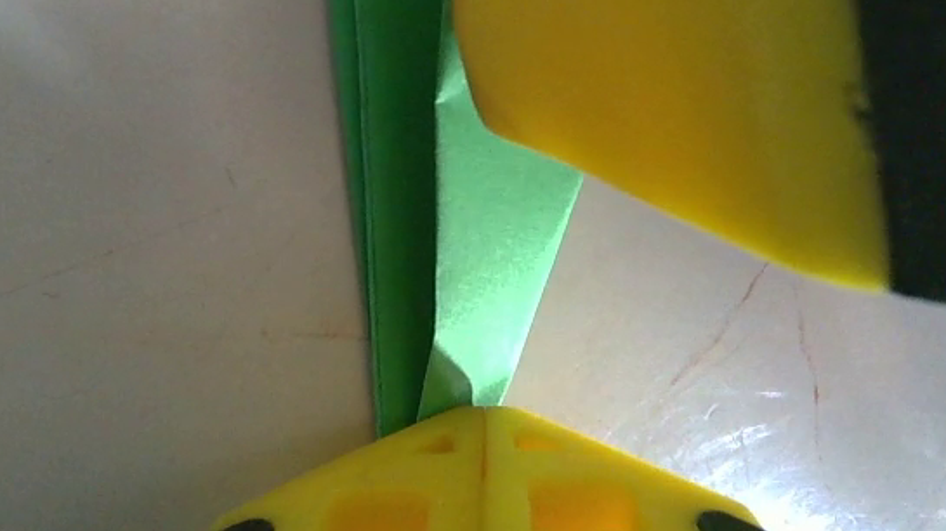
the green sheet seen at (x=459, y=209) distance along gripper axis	0.007 meters
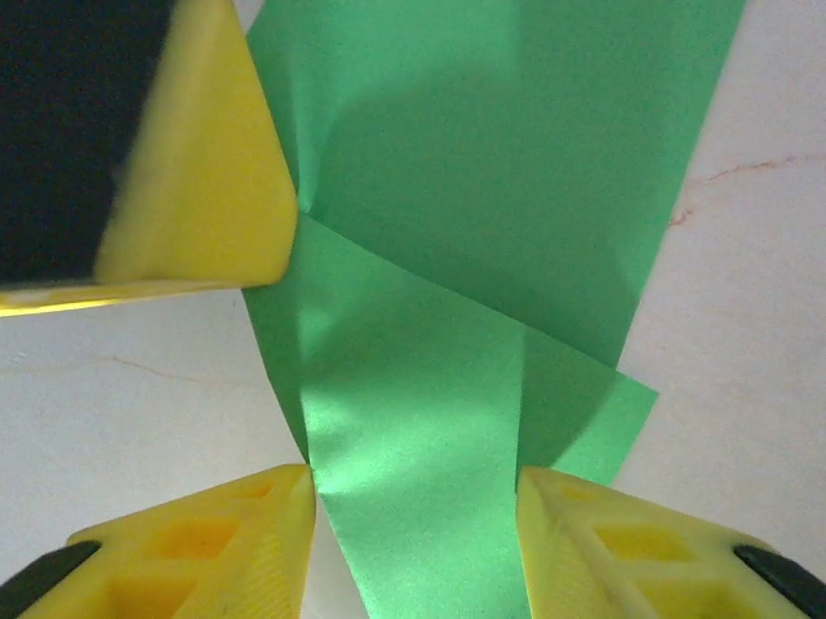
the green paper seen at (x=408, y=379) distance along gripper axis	0.022 meters
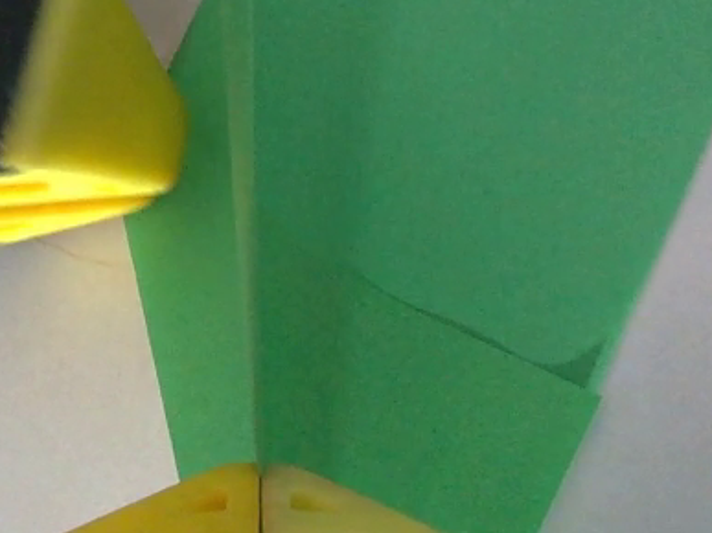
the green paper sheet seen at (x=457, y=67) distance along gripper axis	0.054 meters
